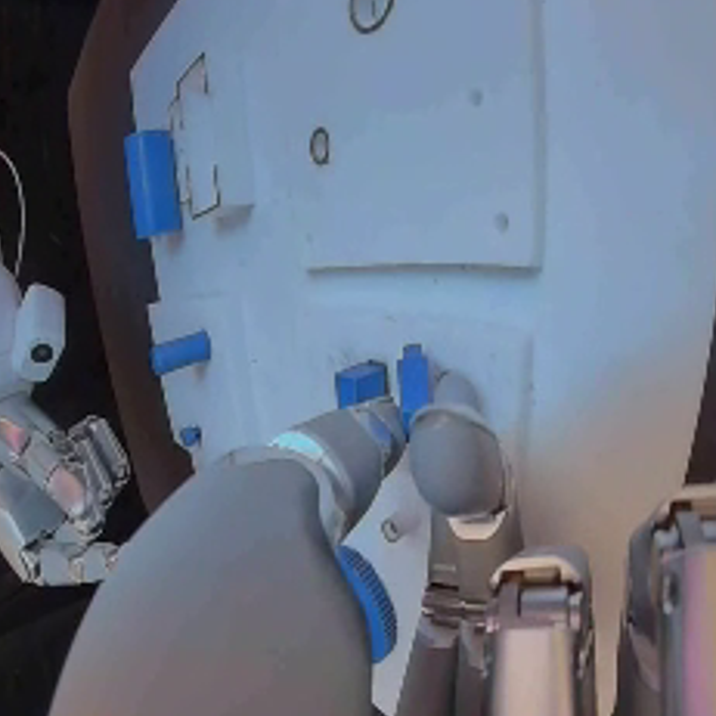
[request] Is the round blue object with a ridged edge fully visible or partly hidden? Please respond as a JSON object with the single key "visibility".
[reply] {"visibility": "partly hidden"}
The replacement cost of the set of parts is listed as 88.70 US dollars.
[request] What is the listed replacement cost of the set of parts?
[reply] 88.70 US dollars
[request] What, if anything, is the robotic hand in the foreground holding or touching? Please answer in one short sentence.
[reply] It is holding a small blue piece with a narrower tip between two of its fingers.
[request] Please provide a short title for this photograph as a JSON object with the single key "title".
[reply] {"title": "Robotic Hand at Work over a Pale Surface"}
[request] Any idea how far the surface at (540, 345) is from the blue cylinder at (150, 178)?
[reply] About 0.26m
